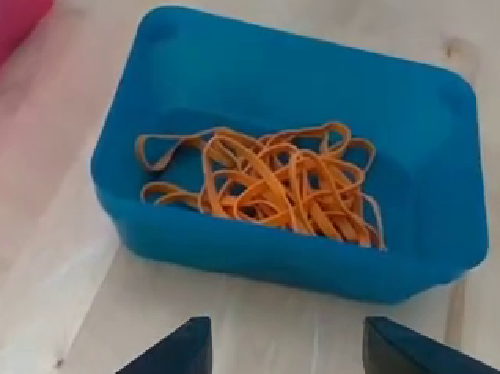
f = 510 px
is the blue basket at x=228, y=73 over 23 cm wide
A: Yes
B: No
B
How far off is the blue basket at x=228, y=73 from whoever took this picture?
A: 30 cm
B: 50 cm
A
